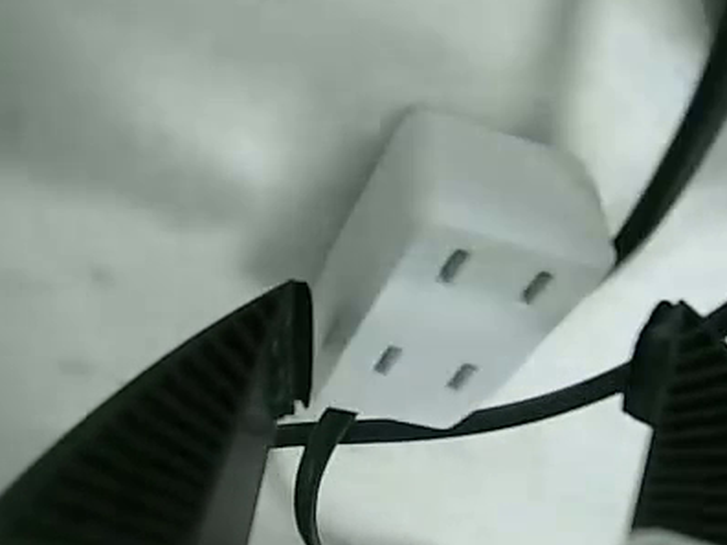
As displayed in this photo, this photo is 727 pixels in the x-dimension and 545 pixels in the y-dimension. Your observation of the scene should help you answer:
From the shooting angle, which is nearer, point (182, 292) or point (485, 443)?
point (182, 292)

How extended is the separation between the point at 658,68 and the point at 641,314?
0.185 feet

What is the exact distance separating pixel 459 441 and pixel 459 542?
0.06 meters

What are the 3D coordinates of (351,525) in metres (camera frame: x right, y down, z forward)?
(-0.003, 0.066, 0.226)

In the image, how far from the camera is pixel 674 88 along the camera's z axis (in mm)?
111

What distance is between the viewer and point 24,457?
0.20 meters

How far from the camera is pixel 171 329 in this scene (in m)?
0.16

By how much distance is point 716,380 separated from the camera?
0.10m

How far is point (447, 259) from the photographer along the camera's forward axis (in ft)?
0.35

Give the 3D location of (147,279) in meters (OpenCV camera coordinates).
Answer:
(-0.037, 0.001, 0.144)

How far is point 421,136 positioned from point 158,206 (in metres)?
0.04

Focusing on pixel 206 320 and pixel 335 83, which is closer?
pixel 335 83

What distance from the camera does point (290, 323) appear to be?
0.402 feet

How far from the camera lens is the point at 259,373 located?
110mm

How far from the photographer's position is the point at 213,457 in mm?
95

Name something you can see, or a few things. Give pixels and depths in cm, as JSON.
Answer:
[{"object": "white outlet socket block", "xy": [461, 270], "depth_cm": 11.0}]

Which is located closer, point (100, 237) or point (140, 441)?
point (140, 441)

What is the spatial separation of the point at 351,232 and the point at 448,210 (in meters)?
0.03
